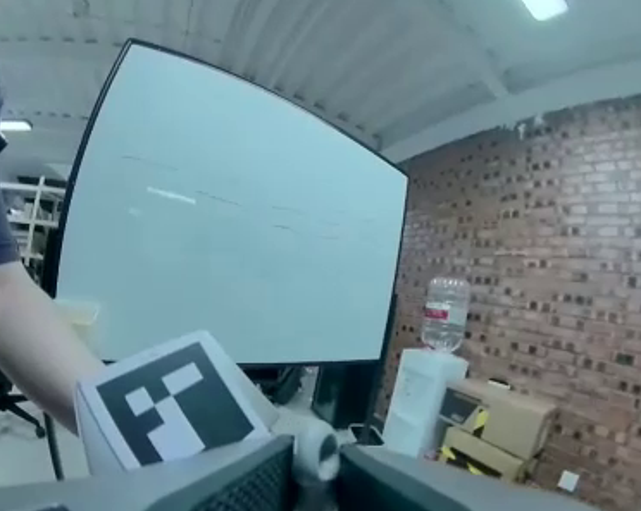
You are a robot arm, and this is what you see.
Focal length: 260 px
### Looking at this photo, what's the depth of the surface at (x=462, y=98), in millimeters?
1964 millimeters

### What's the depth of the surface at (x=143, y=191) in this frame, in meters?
0.585 meters

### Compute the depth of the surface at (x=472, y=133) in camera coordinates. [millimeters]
1826 millimeters

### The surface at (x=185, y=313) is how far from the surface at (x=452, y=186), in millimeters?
2005 millimeters

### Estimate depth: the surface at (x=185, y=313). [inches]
24.9 inches

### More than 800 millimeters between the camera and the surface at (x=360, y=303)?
yes

